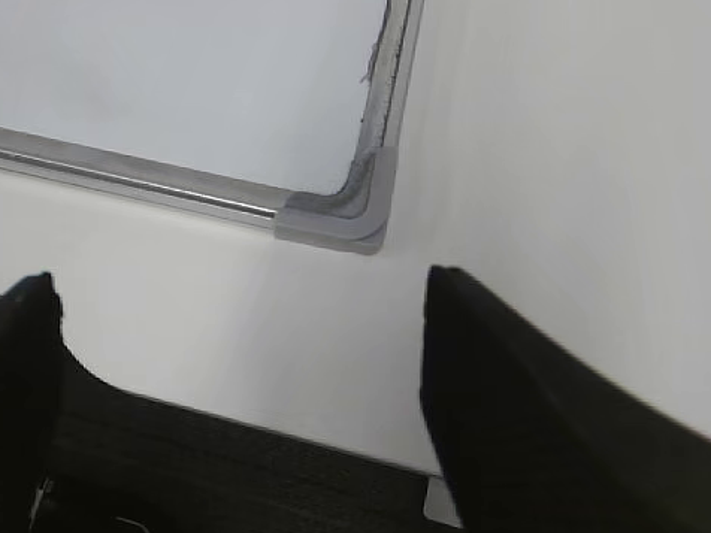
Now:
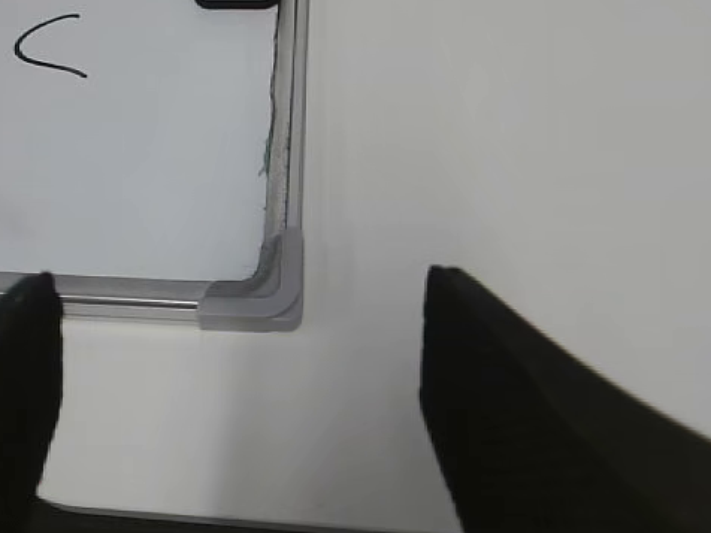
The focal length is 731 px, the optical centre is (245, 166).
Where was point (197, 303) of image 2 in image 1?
[275, 212]
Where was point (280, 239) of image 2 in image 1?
[373, 158]
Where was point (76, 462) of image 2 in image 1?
[133, 350]
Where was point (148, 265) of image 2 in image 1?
[229, 161]
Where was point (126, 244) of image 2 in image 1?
[208, 135]
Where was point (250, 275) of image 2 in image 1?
[335, 191]
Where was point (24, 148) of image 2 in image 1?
[112, 13]
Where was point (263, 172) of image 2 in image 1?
[366, 79]
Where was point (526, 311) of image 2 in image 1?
[634, 278]
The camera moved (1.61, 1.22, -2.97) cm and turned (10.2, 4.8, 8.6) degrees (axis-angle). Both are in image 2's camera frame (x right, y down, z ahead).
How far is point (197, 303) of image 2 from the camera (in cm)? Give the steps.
In image 1: (275, 212)
Lens distortion: small
Corrected for the turn = (275, 212) rotated by (-10.2, -4.8, -8.6) degrees = (230, 345)
Parallax in y = 345 - 303 = 42 px
Pixels from centre = 345 - 166 = 179 px
Depth = (focal length · move down - pixels from centre · move ahead) / parallax = (731 · 1.22 - 179 · (-2.97)) / 42 = (891.82 - (-531.63)) / 42 = 1423.45 / 42 = 33.9 cm
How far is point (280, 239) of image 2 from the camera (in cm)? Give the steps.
In image 1: (373, 158)
Lens distortion: small
Corrected for the turn = (373, 158) rotated by (-10.2, -4.8, -8.6) degrees = (319, 274)
Parallax in x = 319 - 280 = 39 px
Pixels from centre = 319 - 245 = 74 px
Depth = (focal length · move right - pixels from centre · move ahead) / parallax = (731 · 1.61 - 74 · (-2.97)) / 39 = (1176.91 - (-219.78)) / 39 = 1396.69 / 39 = 35.8 cm
